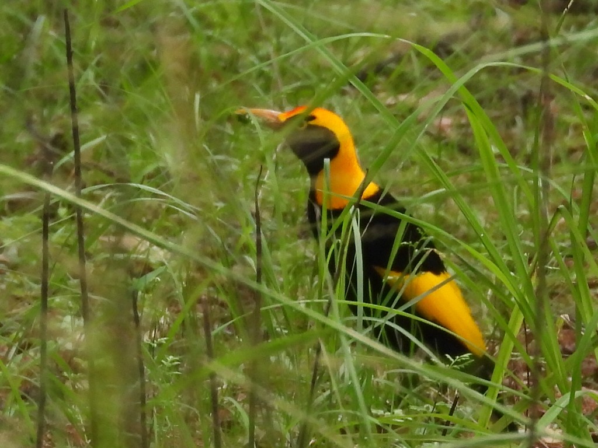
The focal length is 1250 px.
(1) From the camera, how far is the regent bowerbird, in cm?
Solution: That's 70.1 centimeters.
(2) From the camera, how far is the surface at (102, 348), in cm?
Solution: That's 38.5 centimeters.
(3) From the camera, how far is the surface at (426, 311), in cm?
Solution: That's 70.6 centimeters.
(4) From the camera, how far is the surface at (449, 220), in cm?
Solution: That's 76.3 centimeters.
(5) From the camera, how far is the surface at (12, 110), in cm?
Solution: That's 43.4 centimeters.
